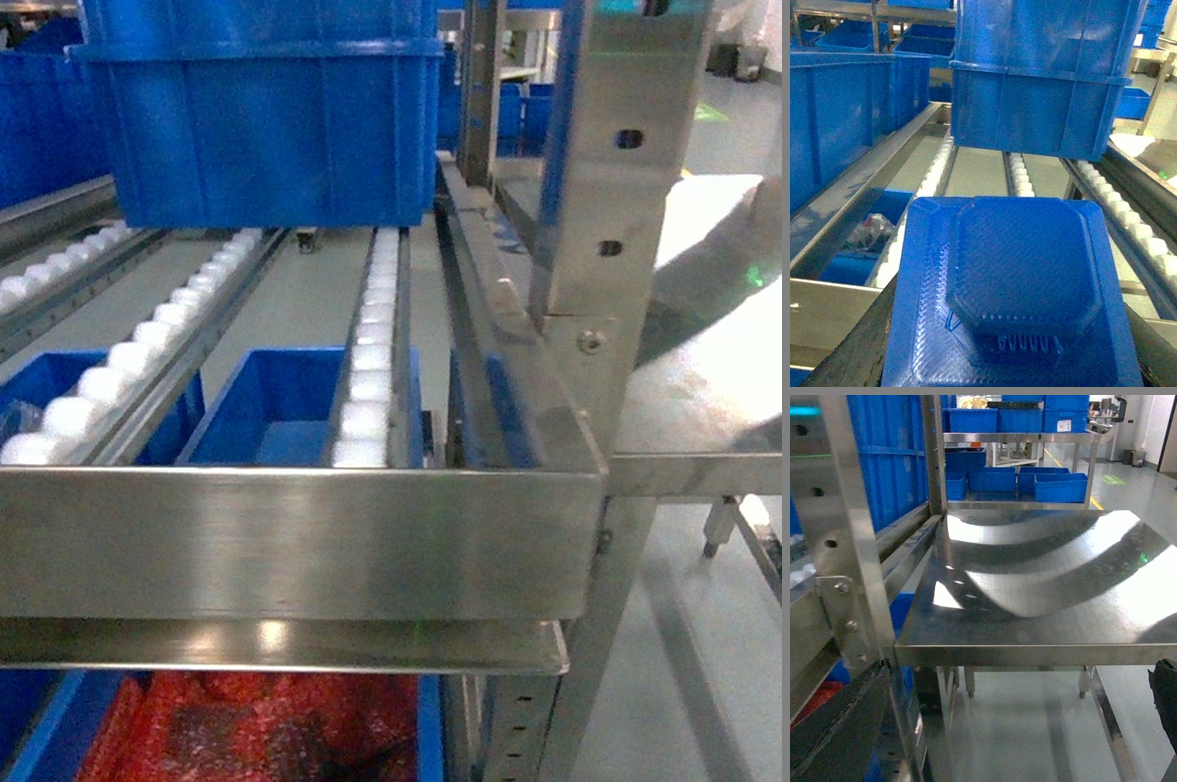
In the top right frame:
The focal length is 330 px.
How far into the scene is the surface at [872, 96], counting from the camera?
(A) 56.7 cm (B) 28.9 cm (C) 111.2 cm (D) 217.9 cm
A
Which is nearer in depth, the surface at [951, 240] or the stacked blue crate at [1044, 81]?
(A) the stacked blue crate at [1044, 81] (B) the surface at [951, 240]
B
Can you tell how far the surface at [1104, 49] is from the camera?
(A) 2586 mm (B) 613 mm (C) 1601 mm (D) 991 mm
B
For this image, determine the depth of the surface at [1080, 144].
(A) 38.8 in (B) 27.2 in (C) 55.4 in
B
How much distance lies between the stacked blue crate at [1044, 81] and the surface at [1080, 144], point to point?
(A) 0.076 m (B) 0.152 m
B
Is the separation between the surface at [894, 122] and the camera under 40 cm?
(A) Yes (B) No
B
